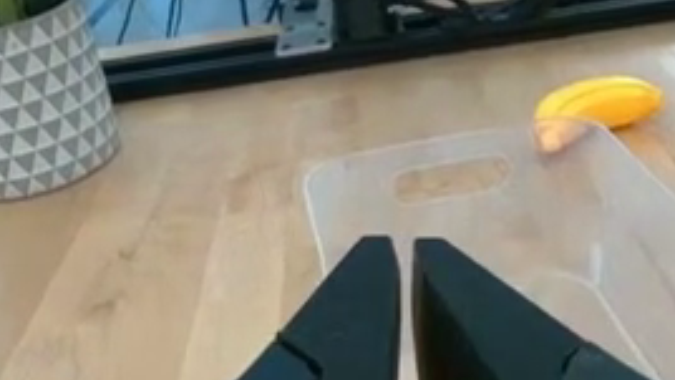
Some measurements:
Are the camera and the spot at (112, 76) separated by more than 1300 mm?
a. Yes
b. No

b.

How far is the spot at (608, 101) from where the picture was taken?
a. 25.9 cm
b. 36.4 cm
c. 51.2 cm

c.

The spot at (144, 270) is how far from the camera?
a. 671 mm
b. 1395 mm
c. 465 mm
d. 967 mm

c.

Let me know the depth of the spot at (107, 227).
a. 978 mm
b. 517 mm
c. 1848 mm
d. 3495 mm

b.

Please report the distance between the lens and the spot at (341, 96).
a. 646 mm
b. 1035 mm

a.

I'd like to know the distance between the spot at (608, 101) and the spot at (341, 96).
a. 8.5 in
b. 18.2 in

a.

